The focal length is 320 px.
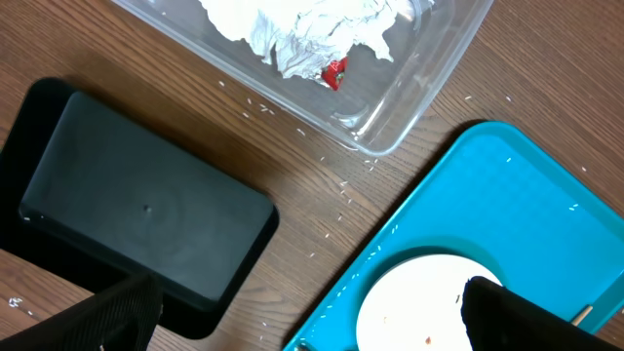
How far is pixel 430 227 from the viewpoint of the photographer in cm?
37.5

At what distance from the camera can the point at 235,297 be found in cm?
38.7

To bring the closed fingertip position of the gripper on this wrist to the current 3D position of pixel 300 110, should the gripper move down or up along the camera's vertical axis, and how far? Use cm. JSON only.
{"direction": "up", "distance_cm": 10.5}

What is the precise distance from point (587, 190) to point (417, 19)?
0.905ft

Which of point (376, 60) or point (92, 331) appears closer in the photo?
point (92, 331)

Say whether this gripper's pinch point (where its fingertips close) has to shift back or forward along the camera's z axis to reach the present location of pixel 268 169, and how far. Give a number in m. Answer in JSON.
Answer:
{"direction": "forward", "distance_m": 0.264}

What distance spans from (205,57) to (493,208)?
368 mm

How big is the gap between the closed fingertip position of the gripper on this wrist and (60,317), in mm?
60

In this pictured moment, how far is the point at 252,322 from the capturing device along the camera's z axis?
39.4 cm

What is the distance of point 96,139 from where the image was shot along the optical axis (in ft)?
1.127

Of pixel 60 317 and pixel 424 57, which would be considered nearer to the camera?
pixel 60 317

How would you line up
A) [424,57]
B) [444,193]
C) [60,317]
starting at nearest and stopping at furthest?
1. [60,317]
2. [424,57]
3. [444,193]

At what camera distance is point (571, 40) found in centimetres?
34.4

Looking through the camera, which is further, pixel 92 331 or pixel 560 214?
pixel 560 214

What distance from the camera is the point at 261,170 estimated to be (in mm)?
359

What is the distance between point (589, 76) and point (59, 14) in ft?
1.882

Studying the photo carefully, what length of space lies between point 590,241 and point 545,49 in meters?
0.238

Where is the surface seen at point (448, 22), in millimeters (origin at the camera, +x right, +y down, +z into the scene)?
(140, -159, 325)

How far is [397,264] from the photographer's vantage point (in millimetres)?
378

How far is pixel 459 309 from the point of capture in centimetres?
38.4

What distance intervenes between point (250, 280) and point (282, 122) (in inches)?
7.62

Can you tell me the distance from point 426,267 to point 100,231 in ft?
1.257

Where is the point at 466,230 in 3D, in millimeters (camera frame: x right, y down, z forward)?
(183, 65, 377)

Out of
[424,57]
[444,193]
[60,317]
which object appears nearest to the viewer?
[60,317]

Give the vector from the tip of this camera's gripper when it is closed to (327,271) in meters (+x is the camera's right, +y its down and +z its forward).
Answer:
(0.018, 0.082, 0.290)

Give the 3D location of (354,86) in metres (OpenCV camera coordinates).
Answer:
(0.044, -0.097, 0.342)

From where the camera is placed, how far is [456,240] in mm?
379
